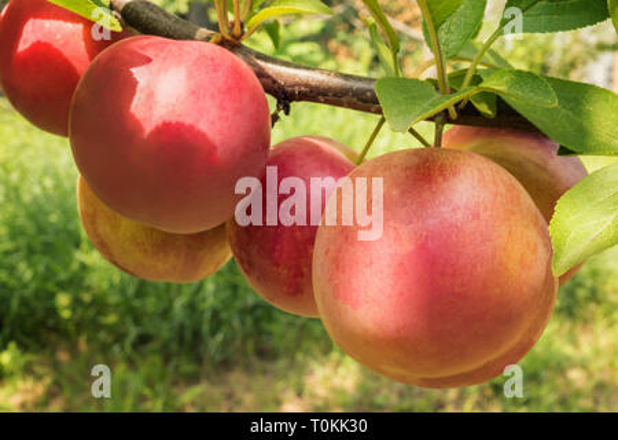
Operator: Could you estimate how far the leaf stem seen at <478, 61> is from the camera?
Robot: About 23.3 cm
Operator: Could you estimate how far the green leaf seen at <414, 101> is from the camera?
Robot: About 20.3 cm
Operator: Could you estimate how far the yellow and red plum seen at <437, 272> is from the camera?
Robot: About 20.6 cm
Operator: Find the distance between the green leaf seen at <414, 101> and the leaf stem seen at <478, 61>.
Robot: About 3.7 cm
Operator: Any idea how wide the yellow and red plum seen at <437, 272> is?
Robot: About 5.0 cm
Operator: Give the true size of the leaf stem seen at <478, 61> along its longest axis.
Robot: About 2.0 cm
